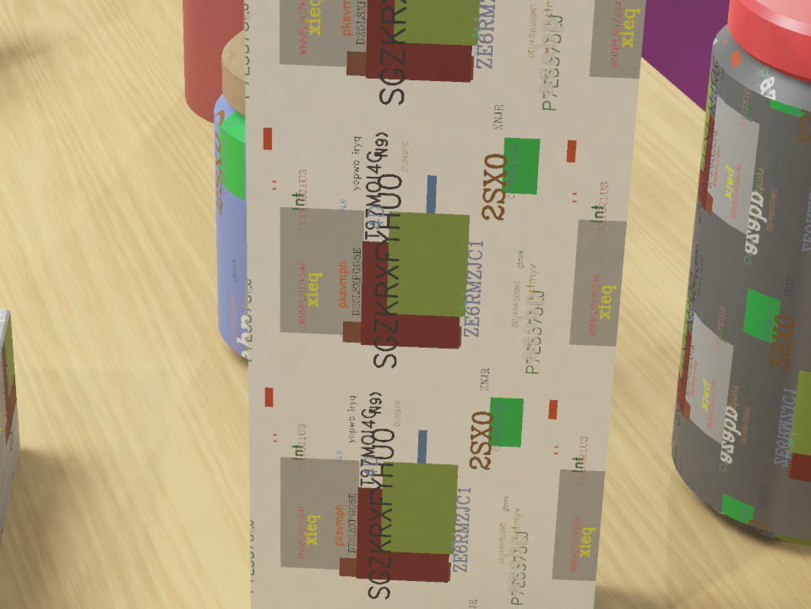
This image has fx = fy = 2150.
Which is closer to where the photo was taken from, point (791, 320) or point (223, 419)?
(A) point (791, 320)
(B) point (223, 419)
A
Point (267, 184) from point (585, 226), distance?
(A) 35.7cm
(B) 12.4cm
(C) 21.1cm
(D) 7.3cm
D
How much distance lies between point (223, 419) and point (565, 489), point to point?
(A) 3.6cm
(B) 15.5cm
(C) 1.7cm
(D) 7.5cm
B
